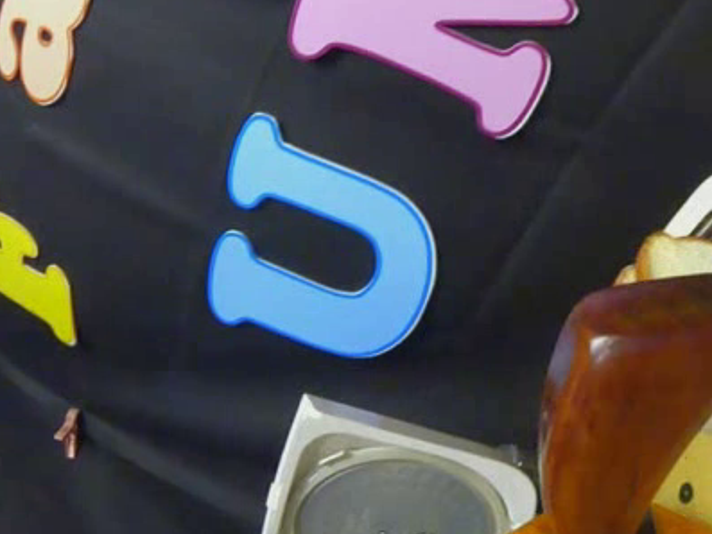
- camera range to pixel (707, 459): 50 cm
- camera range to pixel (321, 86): 65 cm
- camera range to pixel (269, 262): 79 cm
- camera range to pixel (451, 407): 79 cm
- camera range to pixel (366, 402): 82 cm
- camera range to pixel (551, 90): 56 cm
